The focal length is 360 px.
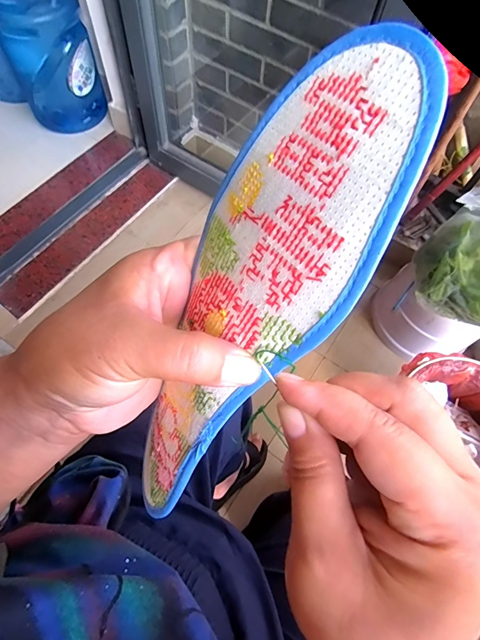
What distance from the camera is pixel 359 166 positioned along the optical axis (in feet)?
0.37

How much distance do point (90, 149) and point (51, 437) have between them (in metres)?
1.45

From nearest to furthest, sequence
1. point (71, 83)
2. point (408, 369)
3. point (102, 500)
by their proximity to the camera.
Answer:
point (102, 500) → point (408, 369) → point (71, 83)

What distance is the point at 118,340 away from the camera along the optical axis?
5.38 inches

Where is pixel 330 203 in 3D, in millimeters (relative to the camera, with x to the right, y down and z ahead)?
(30, -39, 120)

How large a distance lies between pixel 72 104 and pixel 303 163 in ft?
4.84

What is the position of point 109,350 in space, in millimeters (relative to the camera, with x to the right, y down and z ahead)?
(-49, 11, 136)

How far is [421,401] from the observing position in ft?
0.43

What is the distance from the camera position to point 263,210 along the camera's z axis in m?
0.14

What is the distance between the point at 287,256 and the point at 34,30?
1.40 m

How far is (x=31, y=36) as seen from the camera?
1.08m

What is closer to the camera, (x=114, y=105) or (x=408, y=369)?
(x=408, y=369)

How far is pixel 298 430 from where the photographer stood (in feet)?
0.47

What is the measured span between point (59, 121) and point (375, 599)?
160.2 cm

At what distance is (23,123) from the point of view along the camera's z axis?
4.471 ft

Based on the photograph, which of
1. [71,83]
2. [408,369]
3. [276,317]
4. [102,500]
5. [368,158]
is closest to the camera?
[368,158]

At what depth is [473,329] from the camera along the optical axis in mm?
965

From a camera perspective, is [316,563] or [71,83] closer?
[316,563]

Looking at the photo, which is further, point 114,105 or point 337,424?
point 114,105

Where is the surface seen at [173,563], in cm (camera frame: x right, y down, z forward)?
(-5.6, 20.4, 30.3)

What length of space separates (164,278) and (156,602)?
0.21 m

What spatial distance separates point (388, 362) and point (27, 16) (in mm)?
1444

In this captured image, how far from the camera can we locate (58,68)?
1155mm
